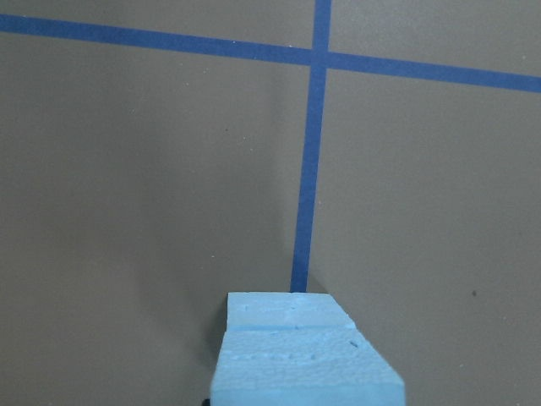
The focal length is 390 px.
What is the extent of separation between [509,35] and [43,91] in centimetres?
28.6

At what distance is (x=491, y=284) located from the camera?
0.251 meters

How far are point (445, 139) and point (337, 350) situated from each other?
6.40 inches

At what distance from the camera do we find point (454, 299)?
9.82 inches

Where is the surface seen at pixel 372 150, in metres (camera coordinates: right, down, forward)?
(0.063, -0.034, 0.242)

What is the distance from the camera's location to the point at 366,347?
14.7cm

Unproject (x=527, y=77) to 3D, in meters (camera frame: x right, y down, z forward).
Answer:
(0.164, -0.081, 0.249)

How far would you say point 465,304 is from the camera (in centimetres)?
25.0

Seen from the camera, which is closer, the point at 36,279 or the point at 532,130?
the point at 36,279

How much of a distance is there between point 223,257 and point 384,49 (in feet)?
0.527

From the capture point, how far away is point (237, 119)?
23.5cm

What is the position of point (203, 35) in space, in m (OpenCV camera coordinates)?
(-0.040, -0.100, 0.231)

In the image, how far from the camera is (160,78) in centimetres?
23.0

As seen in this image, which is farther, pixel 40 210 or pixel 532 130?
pixel 532 130

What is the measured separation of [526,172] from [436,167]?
60mm

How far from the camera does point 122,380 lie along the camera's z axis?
0.233 meters

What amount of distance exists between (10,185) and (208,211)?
0.113 metres

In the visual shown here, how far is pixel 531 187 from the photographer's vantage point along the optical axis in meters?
0.251

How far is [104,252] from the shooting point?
9.06 inches

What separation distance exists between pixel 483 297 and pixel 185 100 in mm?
223
